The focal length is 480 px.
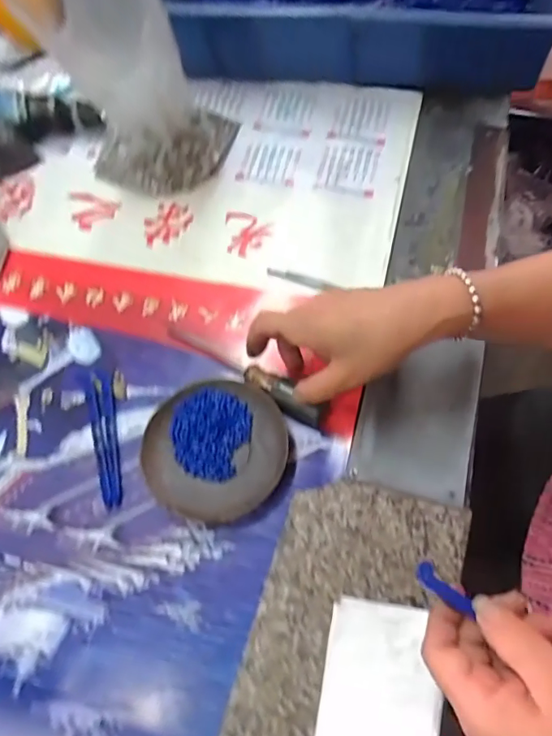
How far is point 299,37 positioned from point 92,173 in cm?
25.6

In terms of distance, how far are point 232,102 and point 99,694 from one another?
573mm

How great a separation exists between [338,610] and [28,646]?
230 millimetres

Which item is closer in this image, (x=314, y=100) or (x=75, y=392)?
(x=75, y=392)

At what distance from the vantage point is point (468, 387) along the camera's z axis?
1.216 feet

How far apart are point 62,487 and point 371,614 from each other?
267 mm

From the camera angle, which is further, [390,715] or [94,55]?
[94,55]

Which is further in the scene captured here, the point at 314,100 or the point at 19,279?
the point at 314,100

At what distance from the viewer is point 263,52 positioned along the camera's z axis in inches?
23.01

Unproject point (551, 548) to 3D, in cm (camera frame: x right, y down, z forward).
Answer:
(25.7, 17.1, 39.0)

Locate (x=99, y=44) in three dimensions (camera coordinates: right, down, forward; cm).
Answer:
(-13.1, -24.5, 44.1)

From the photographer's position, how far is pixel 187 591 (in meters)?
0.350

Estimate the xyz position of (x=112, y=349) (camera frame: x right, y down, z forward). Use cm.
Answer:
(-14.0, -0.8, 45.9)

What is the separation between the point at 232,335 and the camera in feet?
1.468

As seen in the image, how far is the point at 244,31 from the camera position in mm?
561

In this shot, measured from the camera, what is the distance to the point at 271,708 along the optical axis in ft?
0.928

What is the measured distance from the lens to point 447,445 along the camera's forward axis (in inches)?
14.19

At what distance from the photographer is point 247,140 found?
0.556 meters

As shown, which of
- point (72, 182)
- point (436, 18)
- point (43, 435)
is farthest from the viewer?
point (72, 182)

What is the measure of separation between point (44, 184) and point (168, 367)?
262 millimetres

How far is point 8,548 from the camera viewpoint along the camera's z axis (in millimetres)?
389

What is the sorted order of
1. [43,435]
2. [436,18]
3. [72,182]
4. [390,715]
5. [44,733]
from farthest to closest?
[72,182] > [436,18] > [43,435] > [44,733] > [390,715]

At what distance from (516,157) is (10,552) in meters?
1.414
